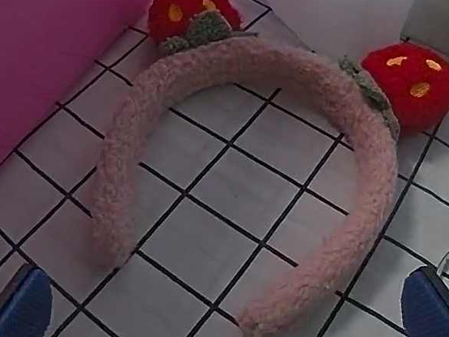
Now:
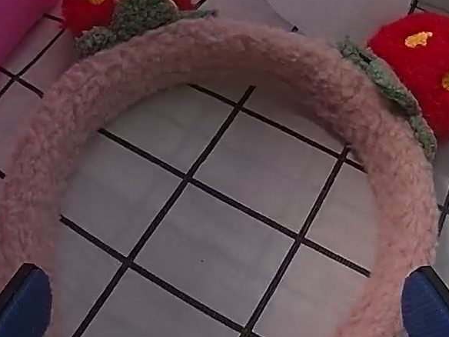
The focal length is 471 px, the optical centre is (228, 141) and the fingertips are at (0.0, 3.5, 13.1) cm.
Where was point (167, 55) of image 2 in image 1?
[222, 60]
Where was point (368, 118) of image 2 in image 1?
[354, 109]
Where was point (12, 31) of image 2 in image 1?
[106, 36]
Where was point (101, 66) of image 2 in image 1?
[178, 62]
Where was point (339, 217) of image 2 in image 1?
[331, 176]
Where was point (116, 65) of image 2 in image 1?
[188, 63]
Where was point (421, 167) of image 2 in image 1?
[387, 141]
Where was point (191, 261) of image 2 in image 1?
[228, 196]
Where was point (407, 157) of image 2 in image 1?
[378, 135]
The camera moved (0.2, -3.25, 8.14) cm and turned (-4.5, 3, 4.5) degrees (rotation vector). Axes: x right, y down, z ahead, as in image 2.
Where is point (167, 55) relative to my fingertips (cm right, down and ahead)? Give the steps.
In image 1: (222, 60)
Lens distortion: small
Corrected for the turn = (222, 60) rotated by (4.5, -3, -4.5) degrees = (189, 23)
Shift in y = 23 - 55 = -32 px
Pixels from centre = 23 - 141 = -118 px
Depth = (focal length · move down - pixels from centre · move ahead) / shift = (471 · (-3.25) - (-118) · 8.14) / (-32) = (-1530.75 - (-960.52)) / (-32) = -570.23 / (-32) = 17.8 cm
Right of the camera = (x - centre x) · depth / focal length = (167 - 228) · 17.8 / 471 = -2.3 cm
Down from the camera = (y - centre y) · depth / focal length = (55 - 141) · 17.8 / 471 = -3.3 cm
Offset = (right, down, depth) - fingertips = (-2.3, -3.3, 17.8) - (0.0, 3.5, 13.1) = (-2.3, -6.8, 4.7) cm
Between the fingers? no
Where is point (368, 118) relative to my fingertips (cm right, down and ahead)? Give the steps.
In image 1: (354, 109)
Lens distortion: small
Corrected for the turn = (354, 109) rotated by (4.5, -3, -4.5) degrees = (325, 63)
Shift in y = 63 - 118 = -55 px
Pixels from centre = 63 - 141 = -78 px
Depth = (focal length · move down - pixels from centre · move ahead) / shift = (471 · (-3.25) - (-78) · 8.14) / (-55) = (-1530.75 - (-634.92)) / (-55) = -895.83 / (-55) = 16.3 cm
Right of the camera ≈ 5.0 cm
Down from the camera ≈ -0.8 cm
Offset = (right, down, depth) - fingertips = (5.0, -0.8, 16.3) - (0.0, 3.5, 13.1) = (5.0, -4.3, 3.2) cm
Between the fingers? no
